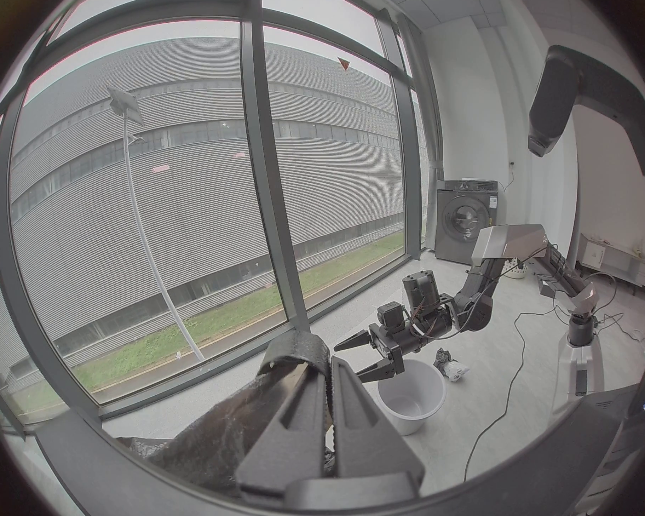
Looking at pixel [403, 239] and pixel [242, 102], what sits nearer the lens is pixel [242, 102].
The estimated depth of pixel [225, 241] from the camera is 83.7 cm.
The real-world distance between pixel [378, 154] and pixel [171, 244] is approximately 158.8 cm.
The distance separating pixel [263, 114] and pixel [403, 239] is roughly 175.8 cm.
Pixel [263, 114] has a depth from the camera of 68.3 cm.
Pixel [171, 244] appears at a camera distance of 68.4 cm.
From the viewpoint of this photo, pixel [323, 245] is 122.5 cm away.
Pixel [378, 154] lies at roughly 140.4 cm from the camera.
